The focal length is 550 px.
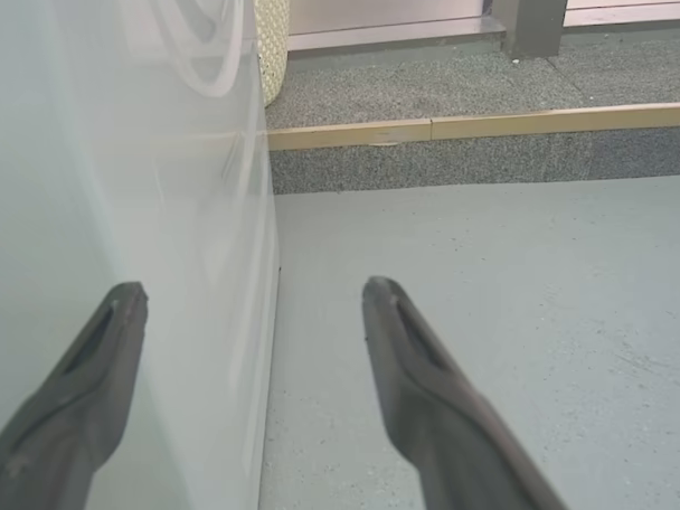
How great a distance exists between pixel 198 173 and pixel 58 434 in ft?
0.776

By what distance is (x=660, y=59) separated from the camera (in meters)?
0.973

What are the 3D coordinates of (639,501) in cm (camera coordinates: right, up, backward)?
(24.1, -20.1, -49.9)

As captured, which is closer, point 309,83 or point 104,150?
point 104,150

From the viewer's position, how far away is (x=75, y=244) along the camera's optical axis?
0.171 meters

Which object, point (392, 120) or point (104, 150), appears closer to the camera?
point (104, 150)

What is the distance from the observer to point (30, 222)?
16.5 centimetres

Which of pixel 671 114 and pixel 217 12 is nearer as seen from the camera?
pixel 217 12

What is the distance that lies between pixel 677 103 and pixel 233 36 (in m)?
0.702

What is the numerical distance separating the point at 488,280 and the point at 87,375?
2.243 feet

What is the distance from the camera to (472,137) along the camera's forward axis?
85.7cm

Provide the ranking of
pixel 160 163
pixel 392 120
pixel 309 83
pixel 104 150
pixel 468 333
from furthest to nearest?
pixel 309 83 > pixel 392 120 > pixel 468 333 > pixel 160 163 > pixel 104 150

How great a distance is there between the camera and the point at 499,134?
33.68 inches

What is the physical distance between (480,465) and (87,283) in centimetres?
14.9

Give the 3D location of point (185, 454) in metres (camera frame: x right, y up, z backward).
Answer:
(-0.073, -0.094, -0.257)

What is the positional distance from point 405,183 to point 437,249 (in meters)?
0.165

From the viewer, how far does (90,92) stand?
0.508 ft

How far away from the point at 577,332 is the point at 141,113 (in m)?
0.576

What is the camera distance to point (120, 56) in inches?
7.03

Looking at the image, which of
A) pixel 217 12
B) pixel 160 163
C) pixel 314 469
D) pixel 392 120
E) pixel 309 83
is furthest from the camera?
pixel 309 83

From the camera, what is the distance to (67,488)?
0.069 metres

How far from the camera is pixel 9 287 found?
181 mm

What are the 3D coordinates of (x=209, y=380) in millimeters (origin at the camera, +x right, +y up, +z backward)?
(-76, -73, -316)
